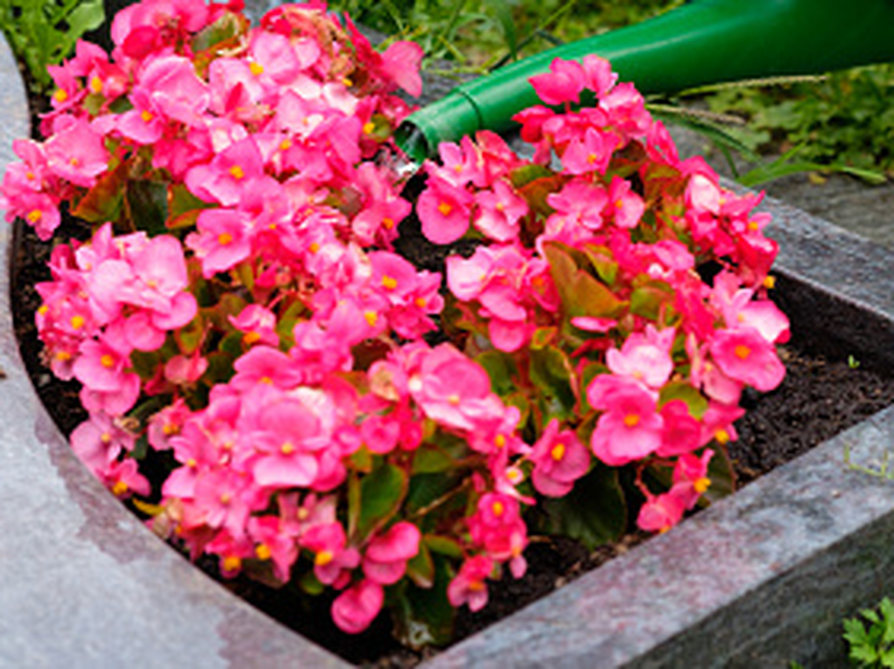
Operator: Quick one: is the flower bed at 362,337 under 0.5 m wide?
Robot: yes
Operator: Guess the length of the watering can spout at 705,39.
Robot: 0.28 m
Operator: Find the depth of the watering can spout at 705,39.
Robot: 1.53 m
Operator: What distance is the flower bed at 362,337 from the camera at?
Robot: 1.27 m
